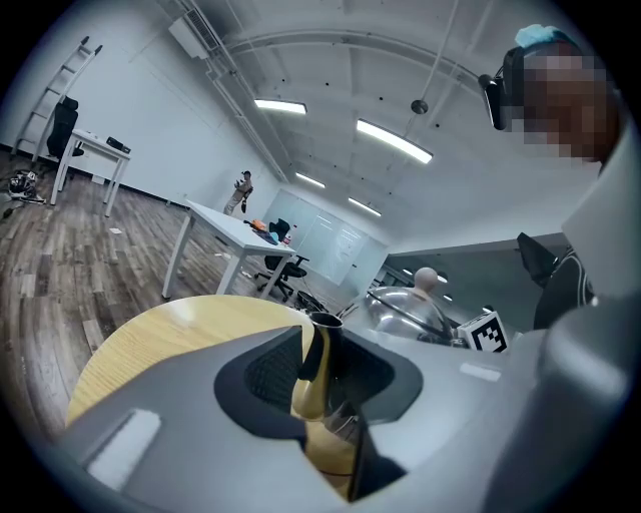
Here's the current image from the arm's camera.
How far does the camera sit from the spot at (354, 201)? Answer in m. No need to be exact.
4.9
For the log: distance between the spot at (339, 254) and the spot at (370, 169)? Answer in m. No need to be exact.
3.2
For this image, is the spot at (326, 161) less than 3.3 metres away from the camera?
nope
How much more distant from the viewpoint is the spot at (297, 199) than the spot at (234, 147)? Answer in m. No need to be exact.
2.7
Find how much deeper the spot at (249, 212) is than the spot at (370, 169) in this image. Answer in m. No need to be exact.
1.6
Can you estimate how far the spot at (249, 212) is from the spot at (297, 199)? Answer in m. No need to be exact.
2.0
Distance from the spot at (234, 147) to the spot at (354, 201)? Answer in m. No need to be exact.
4.1
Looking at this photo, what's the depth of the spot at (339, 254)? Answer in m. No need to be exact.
5.7
